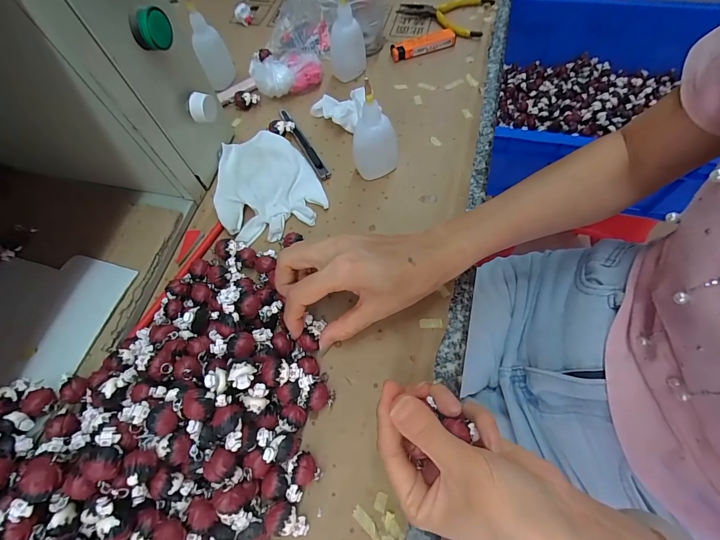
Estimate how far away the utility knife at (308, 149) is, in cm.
38.8
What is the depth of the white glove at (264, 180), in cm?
36.6
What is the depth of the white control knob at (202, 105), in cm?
33.1
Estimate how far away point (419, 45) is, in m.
0.43
